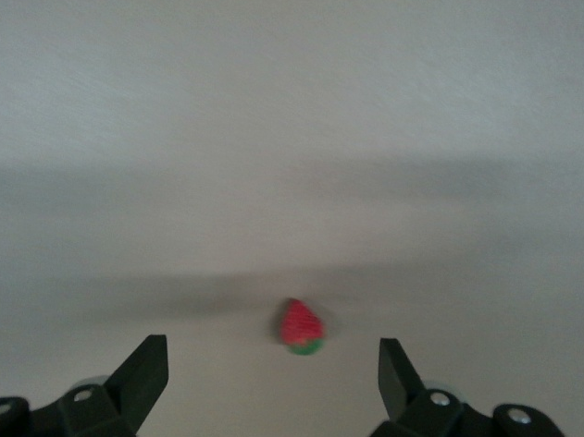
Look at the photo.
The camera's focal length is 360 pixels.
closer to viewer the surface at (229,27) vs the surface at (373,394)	the surface at (229,27)
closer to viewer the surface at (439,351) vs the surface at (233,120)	the surface at (233,120)
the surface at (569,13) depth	9.4 inches
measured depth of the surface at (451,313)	11.1 inches
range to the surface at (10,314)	10.1 inches
